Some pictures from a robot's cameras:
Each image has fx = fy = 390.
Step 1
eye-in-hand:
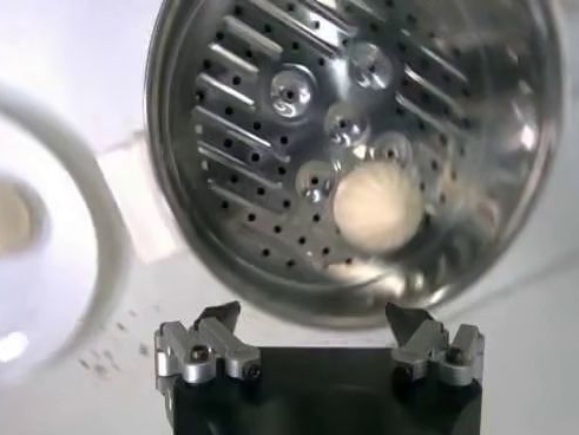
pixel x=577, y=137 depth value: 21.8 in.
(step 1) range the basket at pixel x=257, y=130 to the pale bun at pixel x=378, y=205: 4.5 in.
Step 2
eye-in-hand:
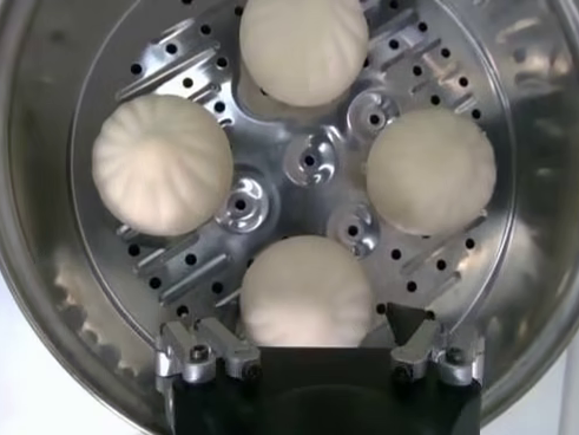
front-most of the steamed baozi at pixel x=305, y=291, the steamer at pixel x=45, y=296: The steamer.
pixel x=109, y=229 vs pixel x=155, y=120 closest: Pixel x=155, y=120.
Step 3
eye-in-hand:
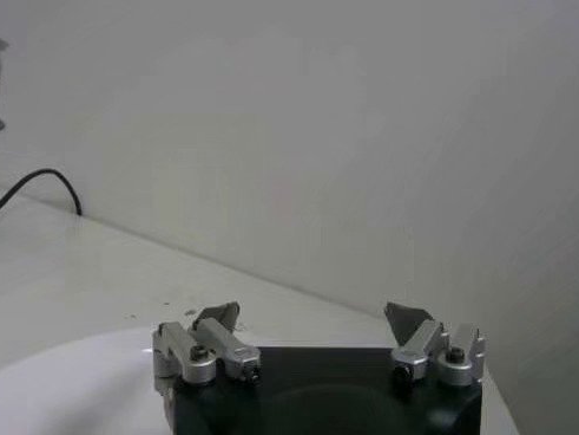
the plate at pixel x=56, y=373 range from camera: 10.1 in.
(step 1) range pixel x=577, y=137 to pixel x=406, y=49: 15.7 in.
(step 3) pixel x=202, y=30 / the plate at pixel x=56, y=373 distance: 17.1 in.
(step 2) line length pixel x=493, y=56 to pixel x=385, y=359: 8.1 in.
